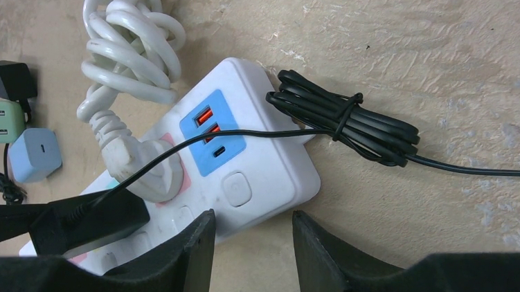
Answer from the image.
1. A rangefinder aimed at the long white power strip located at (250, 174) accidentally measured the blue charger cube located at (34, 151) instead. Is the resulting reading for the long white power strip too low or too high?
Too high.
2. For an arm entering from the left edge of the camera's view, which of the long white power strip or the blue charger cube located at (34, 151) is first in line?
The blue charger cube.
3. Holding the gripper still, which way must the blue charger cube located at (34, 151) be shifted, right or left as the camera sees it, to end up at the gripper?
Right.
4. Flicking between left and right images of a stereo camera here, which would appear to jump less: the long white power strip or the blue charger cube located at (34, 151)?
The blue charger cube.
